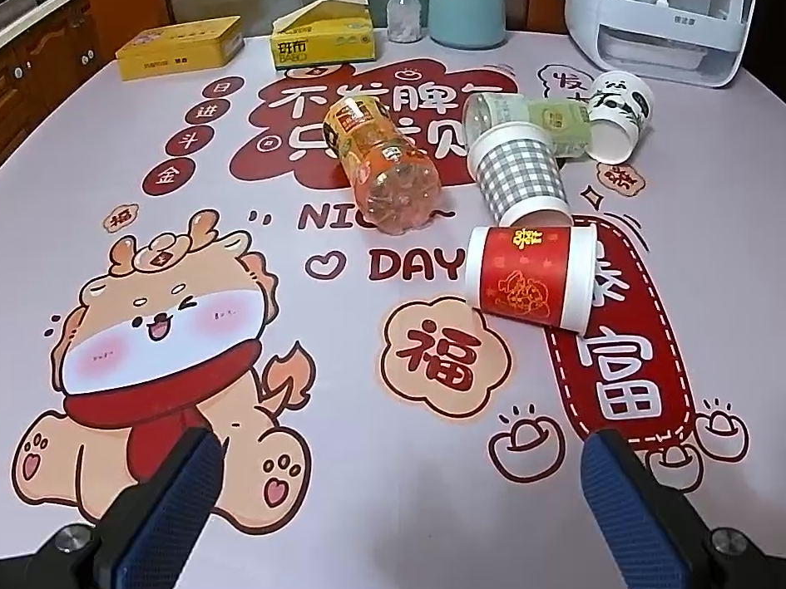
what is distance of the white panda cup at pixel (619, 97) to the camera About 0.435 m
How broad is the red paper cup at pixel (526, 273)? About 0.077 m
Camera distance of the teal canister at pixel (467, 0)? About 0.599 m
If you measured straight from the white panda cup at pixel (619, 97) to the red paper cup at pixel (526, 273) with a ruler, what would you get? About 0.268 m
